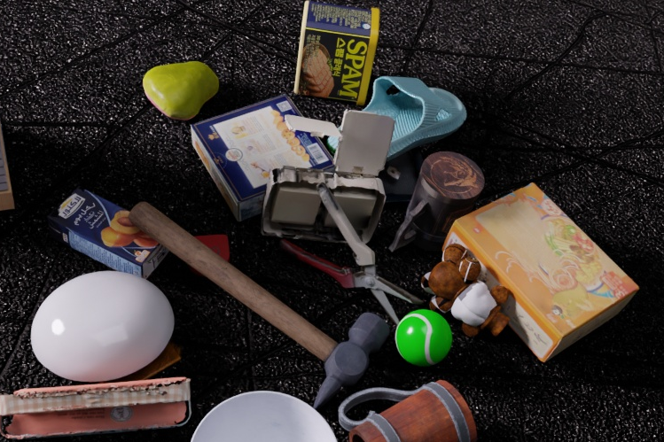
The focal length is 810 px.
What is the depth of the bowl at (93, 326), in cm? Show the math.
Endpoints: (30, 327), (174, 327)
Actual size ≈ 15.3 cm
Size in the image = 174 - 30 = 144 px
Depth = focal length × actual size / size in the image = 810 × 15.3 / 144 = 86.1 cm
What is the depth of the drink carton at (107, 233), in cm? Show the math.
Endpoints: (58, 207), (160, 262)
Actual size ≈ 13.6 cm
Size in the image = √((160 - 58)² + (262 - 207)²) = 116 px
Depth = focal length × actual size / size in the image = 810 × 13.6 / 116 = 95.0 cm
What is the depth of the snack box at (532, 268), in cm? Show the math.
Endpoints: (485, 205), (594, 330)
Actual size ≈ 20.6 cm
Size in the image = √((594 - 485)² + (330 - 205)²) = 166 px
Depth = focal length × actual size / size in the image = 810 × 20.6 / 166 = 100.5 cm
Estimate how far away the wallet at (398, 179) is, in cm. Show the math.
Endpoints: (413, 149), (397, 202)
Actual size ≈ 7.6 cm
Size in the image = √((413 - 397)² + (202 - 149)²) = 55 px
Depth = focal length × actual size / size in the image = 810 × 7.6 / 55 = 111.9 cm
